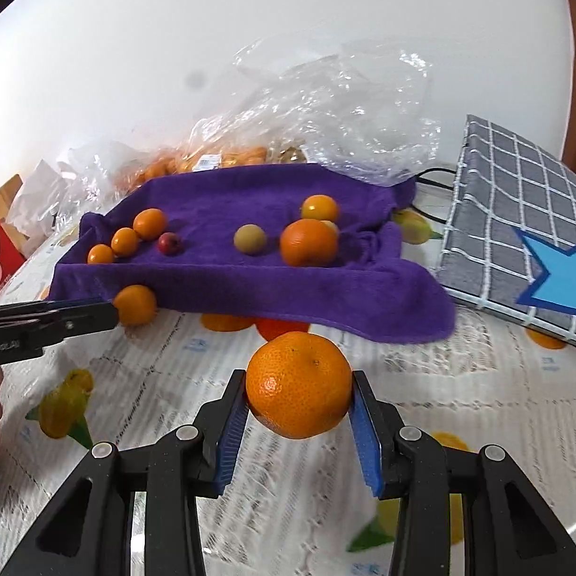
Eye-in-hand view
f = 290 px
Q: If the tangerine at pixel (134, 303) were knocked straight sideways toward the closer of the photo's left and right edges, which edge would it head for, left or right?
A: Left
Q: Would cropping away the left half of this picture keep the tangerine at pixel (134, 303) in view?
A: No
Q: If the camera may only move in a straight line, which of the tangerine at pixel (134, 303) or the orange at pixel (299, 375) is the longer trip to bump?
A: The tangerine
